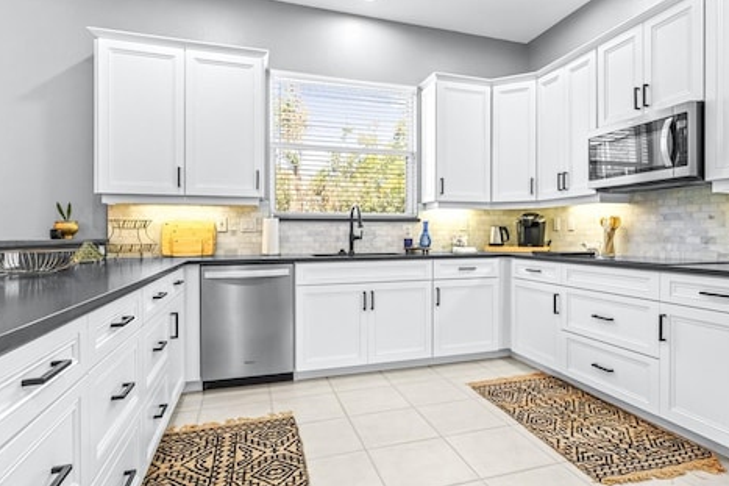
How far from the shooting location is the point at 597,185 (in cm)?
338

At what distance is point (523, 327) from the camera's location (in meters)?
3.78

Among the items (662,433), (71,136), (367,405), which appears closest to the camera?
(662,433)

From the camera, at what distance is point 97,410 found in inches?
58.4

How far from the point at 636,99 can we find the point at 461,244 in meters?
1.96

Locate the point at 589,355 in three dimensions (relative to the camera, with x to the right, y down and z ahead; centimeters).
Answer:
(148, 74, 302)

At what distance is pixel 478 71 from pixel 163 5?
2.86 meters

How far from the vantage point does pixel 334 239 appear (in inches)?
168

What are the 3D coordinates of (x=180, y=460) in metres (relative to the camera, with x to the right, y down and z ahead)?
(-0.87, 1.04, 2.37)

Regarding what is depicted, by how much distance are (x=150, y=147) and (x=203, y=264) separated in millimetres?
963

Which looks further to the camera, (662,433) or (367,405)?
(367,405)

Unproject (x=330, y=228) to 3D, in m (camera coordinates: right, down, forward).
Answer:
(-0.29, -0.12, 4.27)

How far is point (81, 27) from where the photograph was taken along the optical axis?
12.5ft

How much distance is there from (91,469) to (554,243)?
4066mm

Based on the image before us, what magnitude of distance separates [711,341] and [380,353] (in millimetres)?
2213

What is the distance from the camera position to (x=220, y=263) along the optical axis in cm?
341

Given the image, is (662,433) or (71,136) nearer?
(662,433)

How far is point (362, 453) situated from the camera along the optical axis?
2.37 metres

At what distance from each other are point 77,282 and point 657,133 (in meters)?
3.16

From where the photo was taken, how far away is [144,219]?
3.91 metres

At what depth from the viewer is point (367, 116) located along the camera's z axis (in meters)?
4.45

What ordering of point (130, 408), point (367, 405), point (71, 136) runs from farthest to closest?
point (71, 136)
point (367, 405)
point (130, 408)

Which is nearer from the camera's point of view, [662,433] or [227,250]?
[662,433]
